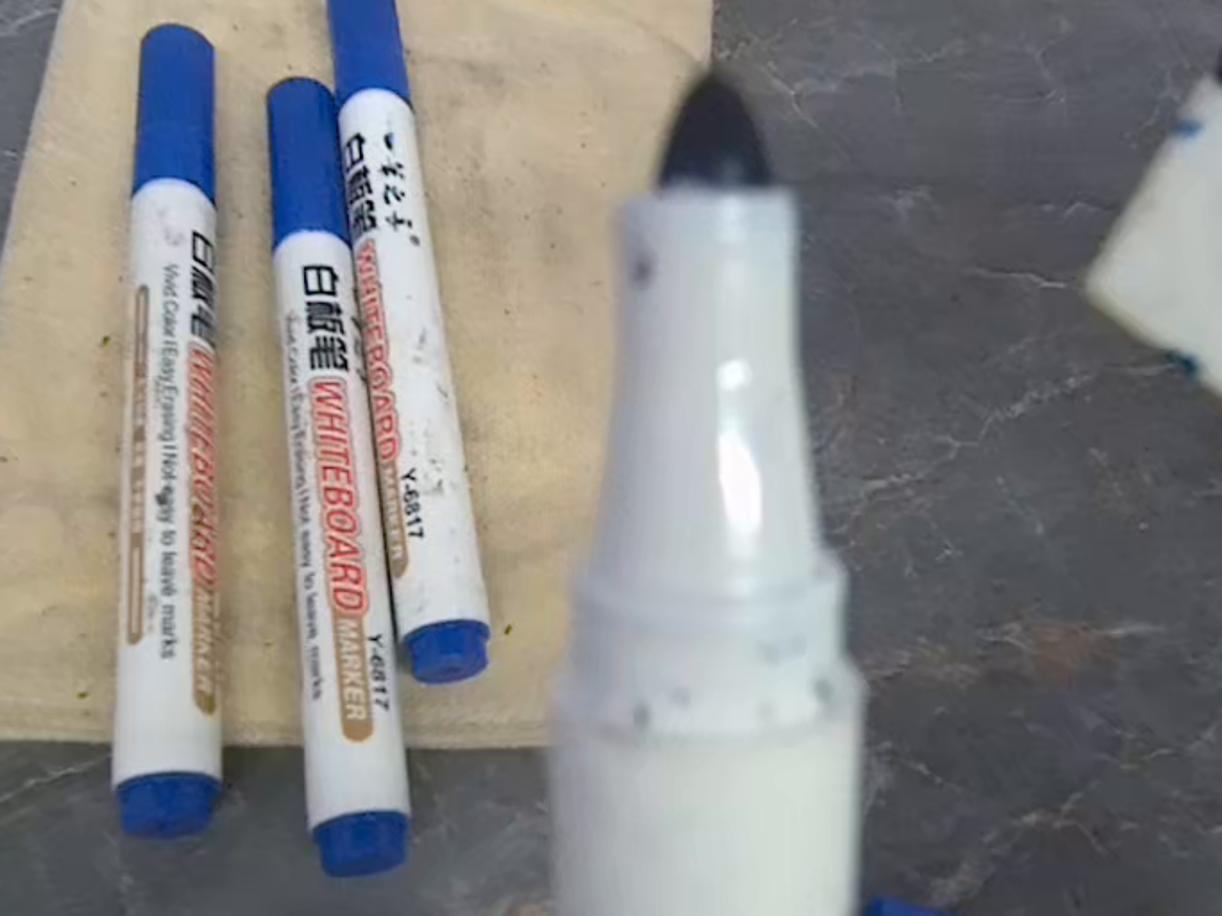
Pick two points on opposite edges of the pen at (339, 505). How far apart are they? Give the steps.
True span ≈ 13.5 cm
Endpoints: (314, 81), (361, 874)
Span in pixels = √((361 - 314)² + (874 - 81)²) = 794 px
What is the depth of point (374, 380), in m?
0.20
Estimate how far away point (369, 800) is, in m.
0.17
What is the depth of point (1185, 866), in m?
0.22
